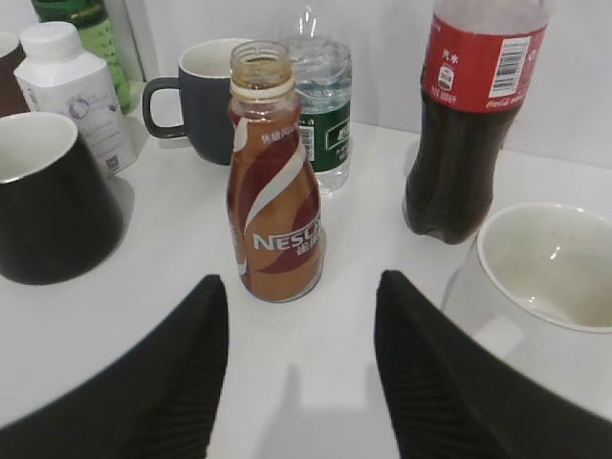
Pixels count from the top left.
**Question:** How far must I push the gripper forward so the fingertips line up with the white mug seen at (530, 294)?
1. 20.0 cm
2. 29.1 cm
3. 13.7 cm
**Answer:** 3.

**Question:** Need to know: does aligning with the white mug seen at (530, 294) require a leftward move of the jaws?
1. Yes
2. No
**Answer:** 2.

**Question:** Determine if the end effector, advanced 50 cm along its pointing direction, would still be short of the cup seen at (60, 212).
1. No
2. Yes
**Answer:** 1.

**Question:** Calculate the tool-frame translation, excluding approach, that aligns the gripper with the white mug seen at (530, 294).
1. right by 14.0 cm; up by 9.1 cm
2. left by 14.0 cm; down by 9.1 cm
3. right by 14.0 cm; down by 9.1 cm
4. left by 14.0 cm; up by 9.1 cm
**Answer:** 3.

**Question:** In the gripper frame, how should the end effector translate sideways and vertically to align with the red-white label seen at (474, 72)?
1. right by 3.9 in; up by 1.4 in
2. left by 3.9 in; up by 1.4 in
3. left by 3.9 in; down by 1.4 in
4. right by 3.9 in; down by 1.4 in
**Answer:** 1.

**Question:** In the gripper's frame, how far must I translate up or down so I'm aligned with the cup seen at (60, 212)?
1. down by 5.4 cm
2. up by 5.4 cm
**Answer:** 1.

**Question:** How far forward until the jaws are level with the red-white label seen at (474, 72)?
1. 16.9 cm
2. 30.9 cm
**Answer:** 1.

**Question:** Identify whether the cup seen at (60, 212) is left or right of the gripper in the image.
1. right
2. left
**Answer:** 2.

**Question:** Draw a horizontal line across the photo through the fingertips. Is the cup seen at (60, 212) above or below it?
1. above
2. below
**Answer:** 1.

